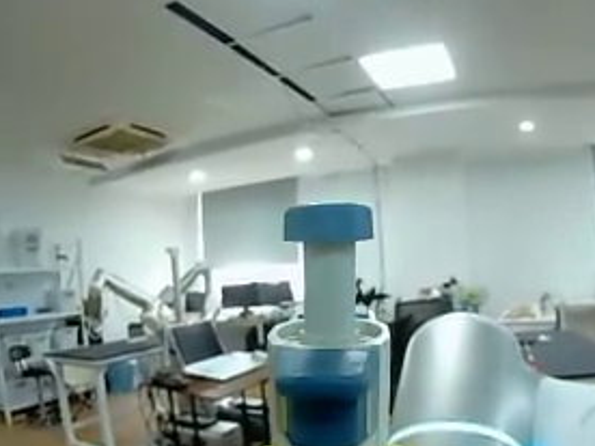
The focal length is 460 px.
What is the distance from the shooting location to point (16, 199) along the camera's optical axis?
4351mm

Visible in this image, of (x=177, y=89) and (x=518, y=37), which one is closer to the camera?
(x=518, y=37)

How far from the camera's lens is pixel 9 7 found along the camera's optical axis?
1829 millimetres

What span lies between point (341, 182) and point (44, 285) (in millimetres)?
3717

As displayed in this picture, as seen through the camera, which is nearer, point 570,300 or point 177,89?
point 177,89

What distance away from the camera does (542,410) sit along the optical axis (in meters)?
0.264

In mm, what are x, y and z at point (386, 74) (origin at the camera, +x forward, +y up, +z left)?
(3118, 1077, -621)

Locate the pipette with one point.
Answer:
(328, 391)

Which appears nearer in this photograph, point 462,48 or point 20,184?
point 462,48

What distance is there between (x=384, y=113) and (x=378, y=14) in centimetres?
151.1

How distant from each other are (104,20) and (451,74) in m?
2.344

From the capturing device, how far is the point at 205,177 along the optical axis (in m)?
5.704

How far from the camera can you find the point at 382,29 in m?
2.558

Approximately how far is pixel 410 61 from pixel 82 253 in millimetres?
4174

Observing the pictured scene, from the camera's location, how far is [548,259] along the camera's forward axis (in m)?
4.552

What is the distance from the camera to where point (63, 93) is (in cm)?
298.2

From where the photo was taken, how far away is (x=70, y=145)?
13.543 ft

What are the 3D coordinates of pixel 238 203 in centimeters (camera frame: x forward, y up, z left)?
(628.8, 27.3, 81.5)
